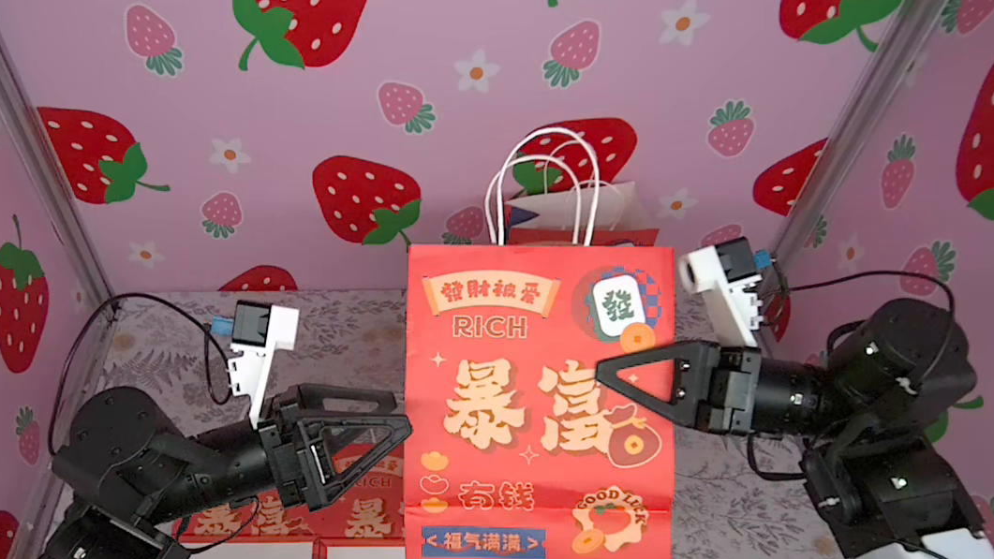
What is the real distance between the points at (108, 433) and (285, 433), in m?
0.133
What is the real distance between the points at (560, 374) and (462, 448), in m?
0.097
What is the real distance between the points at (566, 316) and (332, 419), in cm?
20.8
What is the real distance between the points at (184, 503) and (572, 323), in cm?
32.5
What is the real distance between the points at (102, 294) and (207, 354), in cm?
82.8
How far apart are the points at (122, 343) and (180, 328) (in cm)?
10.0
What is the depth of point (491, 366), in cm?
54.5
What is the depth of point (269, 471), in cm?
47.3
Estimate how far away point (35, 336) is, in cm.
104.9
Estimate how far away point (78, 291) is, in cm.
119.6
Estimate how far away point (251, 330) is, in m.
0.492
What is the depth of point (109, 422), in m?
0.435
